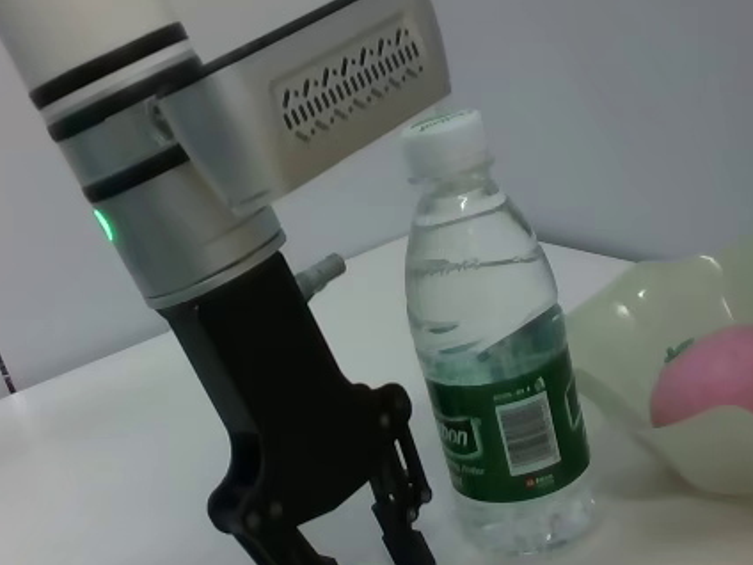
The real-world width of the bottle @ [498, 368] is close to 0.06 meters.
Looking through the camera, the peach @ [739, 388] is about 0.42 meters away.
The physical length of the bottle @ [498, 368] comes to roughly 0.18 meters.
